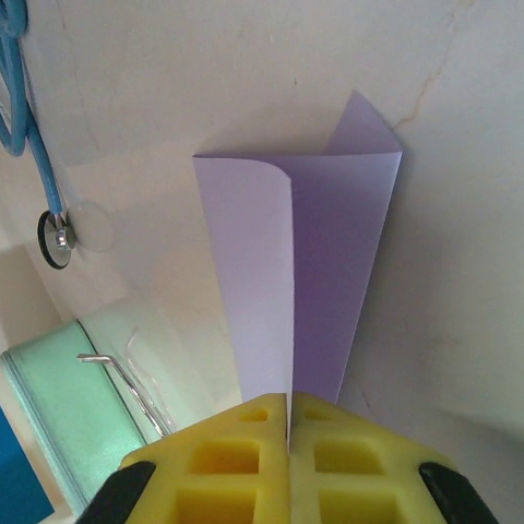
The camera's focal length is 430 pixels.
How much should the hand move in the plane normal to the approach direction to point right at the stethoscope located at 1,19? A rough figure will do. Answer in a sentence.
The sideways and vertical offset from the gripper's axis to the stethoscope located at 1,19 is 16 cm to the left and 9 cm up.

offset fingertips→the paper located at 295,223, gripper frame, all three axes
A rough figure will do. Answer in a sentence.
The three-part move needed to put the fingertips on the paper located at 295,223 is 0 cm to the right, 4 cm up and 2 cm forward.

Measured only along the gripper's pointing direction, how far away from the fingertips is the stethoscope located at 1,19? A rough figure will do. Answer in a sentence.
Only counting the approach direction, the stethoscope located at 1,19 is forward of the fingertip plane by 20 cm.

